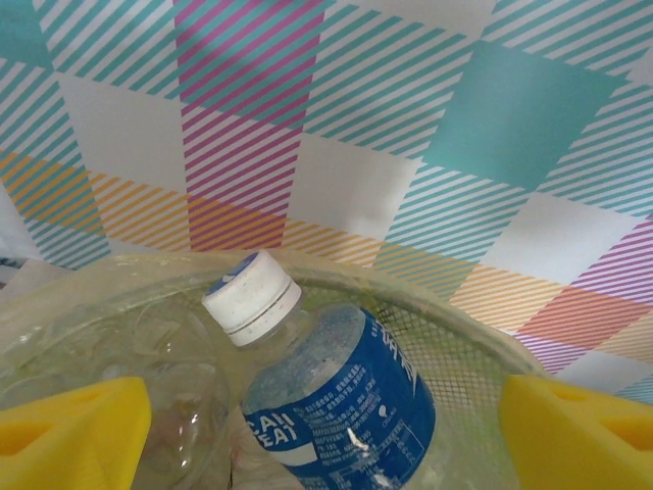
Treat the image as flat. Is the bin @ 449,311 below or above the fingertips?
The bin @ 449,311 appears above the fingertips in the image.

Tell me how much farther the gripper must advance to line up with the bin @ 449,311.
74 mm more.

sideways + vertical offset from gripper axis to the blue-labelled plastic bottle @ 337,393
To line the gripper up with the blue-labelled plastic bottle @ 337,393 in its own frame, it should move 5 mm right and 26 mm down.

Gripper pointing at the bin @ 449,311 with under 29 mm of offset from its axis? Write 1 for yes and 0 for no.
0

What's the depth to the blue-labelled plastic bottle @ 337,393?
The blue-labelled plastic bottle @ 337,393 sits about 128 mm away.

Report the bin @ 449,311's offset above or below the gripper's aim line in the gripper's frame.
For the arm to point straight at the bin @ 449,311, its up/down shift in the gripper frame is 28 mm down.

